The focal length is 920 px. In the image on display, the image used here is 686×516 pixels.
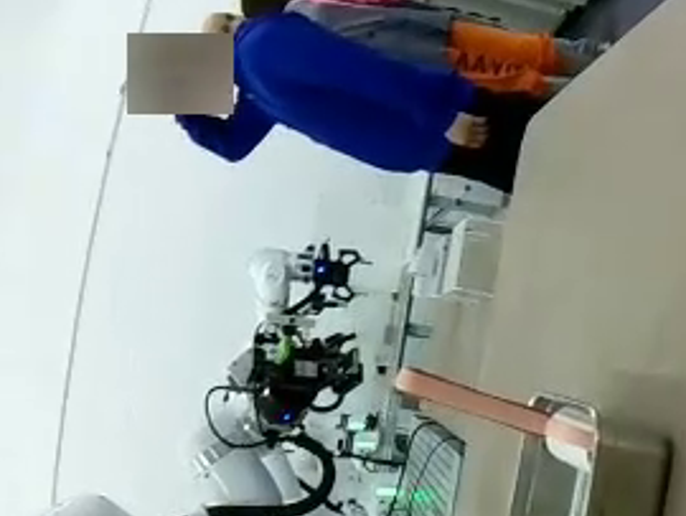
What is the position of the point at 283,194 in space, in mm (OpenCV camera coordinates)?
(-309, -326, 4724)

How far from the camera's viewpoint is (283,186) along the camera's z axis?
4726 millimetres

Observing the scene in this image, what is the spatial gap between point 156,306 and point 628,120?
408.8cm

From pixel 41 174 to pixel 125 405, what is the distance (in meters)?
1.263

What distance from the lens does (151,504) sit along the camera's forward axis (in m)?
4.635

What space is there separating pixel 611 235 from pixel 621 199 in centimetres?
3.3

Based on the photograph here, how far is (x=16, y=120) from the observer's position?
4637mm

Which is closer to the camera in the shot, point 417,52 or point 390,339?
point 417,52

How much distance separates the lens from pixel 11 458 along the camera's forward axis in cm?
456.9

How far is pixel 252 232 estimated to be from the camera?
4.713 meters

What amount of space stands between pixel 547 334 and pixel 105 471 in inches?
162.05

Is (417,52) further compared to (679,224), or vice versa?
(417,52)

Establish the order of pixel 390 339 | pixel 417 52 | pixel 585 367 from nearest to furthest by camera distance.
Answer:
1. pixel 585 367
2. pixel 417 52
3. pixel 390 339

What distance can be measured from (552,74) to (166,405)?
8.693ft

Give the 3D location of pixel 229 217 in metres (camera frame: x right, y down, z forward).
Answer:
(-0.581, -0.212, 4.712)

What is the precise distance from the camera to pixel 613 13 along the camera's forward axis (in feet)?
12.428

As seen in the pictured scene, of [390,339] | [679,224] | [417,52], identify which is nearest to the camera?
[679,224]

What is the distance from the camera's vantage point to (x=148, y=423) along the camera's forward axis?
15.261 feet

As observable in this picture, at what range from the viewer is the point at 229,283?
15.420 feet

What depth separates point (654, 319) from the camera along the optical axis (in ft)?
2.070

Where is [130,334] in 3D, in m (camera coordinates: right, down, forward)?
(-1.094, 0.368, 4.656)

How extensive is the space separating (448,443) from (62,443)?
286.8cm

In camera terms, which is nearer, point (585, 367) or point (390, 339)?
point (585, 367)
